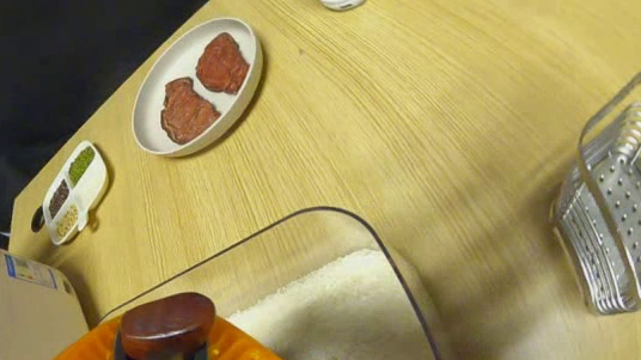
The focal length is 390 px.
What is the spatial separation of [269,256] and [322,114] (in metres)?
0.147

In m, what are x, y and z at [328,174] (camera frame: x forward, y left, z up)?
(0.315, -0.007, 0.005)

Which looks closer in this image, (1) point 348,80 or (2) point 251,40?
(1) point 348,80

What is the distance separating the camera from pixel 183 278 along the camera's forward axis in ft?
1.096

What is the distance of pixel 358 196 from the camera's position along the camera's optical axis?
291 millimetres

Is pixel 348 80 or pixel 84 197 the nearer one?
pixel 348 80

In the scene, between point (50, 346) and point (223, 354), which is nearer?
point (223, 354)

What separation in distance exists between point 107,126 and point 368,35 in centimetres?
46.3

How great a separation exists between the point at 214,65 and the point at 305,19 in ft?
0.425

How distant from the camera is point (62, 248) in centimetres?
47.2

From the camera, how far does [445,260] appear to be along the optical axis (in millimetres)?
239

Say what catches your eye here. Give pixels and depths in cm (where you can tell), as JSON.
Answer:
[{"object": "clear rice container", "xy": [334, 309]}, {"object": "table", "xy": [465, 105], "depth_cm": 27.4}, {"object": "wooden spoon", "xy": [166, 327], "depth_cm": 10.5}]

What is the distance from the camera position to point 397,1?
0.344 m

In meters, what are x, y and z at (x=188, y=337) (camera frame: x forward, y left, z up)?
(0.106, 0.036, -0.057)

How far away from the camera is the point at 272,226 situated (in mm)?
313

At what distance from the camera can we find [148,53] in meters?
0.632

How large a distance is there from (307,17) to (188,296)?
38.3cm

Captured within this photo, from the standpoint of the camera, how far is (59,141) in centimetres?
71.3
